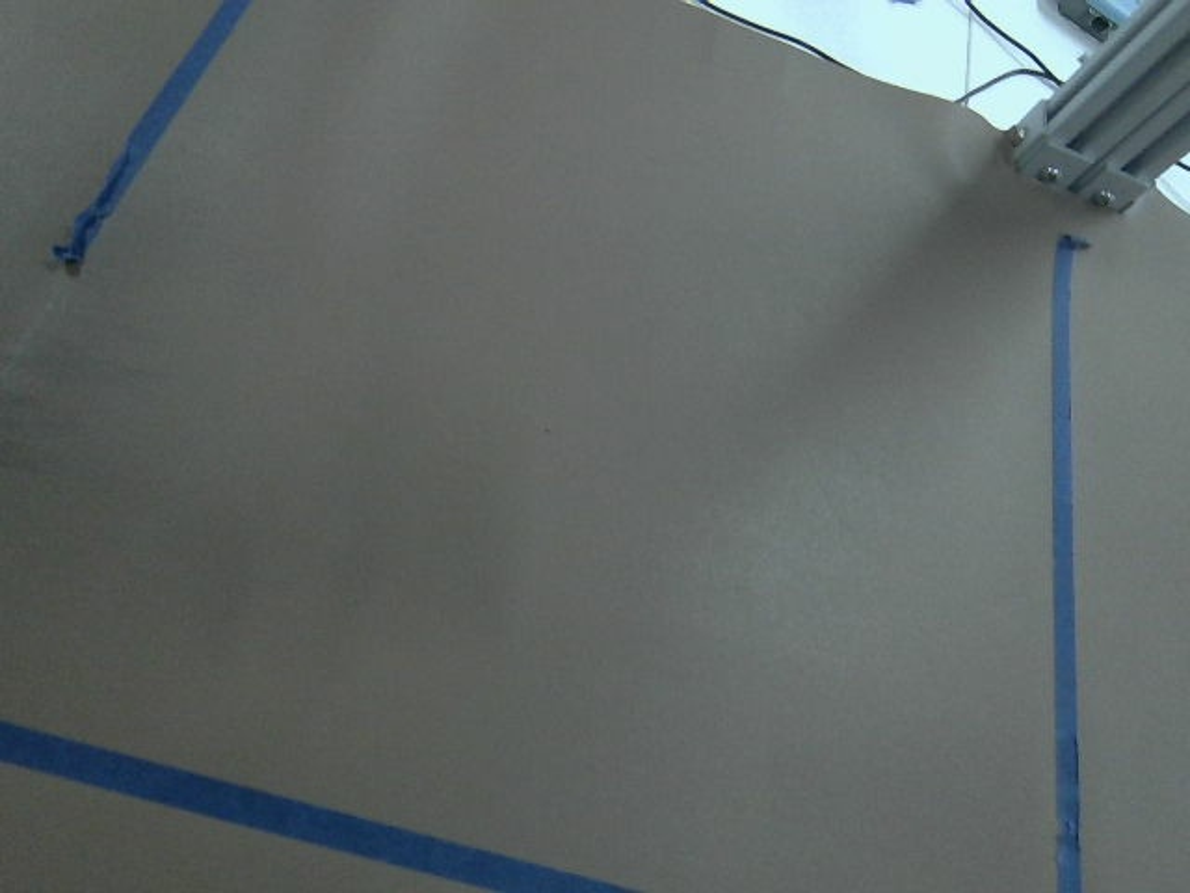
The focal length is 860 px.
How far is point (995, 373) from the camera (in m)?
0.389
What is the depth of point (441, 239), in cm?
34.1
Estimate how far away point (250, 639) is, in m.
0.265
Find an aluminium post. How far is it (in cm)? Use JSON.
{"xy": [1096, 123], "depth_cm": 40.8}
